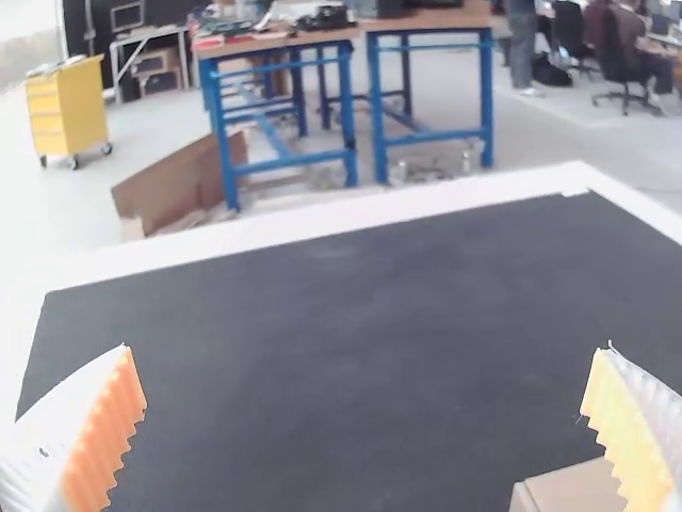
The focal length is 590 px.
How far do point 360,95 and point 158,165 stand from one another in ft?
7.66

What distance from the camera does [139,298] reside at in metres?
0.80

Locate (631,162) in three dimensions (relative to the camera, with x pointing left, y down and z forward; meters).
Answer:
(-1.894, -0.748, 3.779)

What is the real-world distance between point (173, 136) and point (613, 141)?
386.1cm

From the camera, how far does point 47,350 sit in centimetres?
68.0

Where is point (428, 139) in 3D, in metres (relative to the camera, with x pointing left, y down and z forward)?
(-0.342, -0.712, 3.213)

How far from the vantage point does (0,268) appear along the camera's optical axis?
113.46 inches

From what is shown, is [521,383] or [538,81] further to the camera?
[538,81]

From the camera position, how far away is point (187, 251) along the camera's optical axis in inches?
36.46

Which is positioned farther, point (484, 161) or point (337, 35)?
point (484, 161)

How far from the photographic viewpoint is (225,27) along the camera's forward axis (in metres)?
3.31

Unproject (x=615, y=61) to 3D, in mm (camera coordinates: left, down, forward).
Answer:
(-2494, -2067, 5093)

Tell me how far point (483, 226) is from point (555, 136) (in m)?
3.76

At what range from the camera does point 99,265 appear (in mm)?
902

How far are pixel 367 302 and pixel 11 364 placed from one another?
0.51 metres

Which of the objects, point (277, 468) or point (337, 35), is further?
point (337, 35)

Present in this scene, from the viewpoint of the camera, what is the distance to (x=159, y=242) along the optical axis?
960 mm

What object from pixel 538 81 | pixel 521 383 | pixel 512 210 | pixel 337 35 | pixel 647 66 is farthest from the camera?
pixel 538 81

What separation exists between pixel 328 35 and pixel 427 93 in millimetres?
2600

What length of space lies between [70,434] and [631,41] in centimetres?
590.3

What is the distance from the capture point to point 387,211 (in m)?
1.02

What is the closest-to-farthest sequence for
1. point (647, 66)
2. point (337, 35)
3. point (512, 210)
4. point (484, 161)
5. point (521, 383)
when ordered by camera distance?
point (521, 383) < point (512, 210) < point (337, 35) < point (484, 161) < point (647, 66)

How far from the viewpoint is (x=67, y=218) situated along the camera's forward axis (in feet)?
11.37
